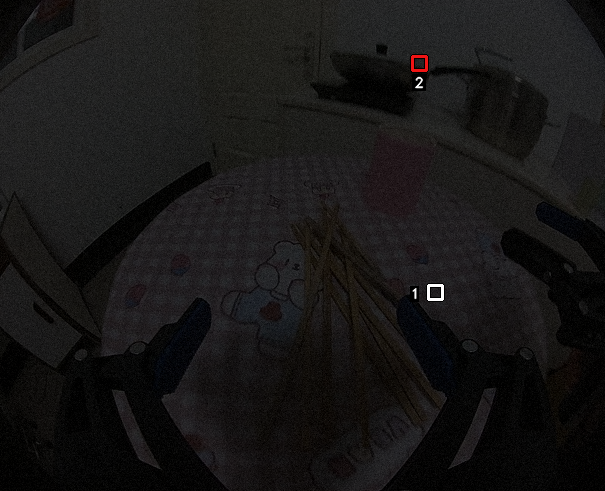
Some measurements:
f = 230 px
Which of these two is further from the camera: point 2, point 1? point 2
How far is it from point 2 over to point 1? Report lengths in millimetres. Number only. 913
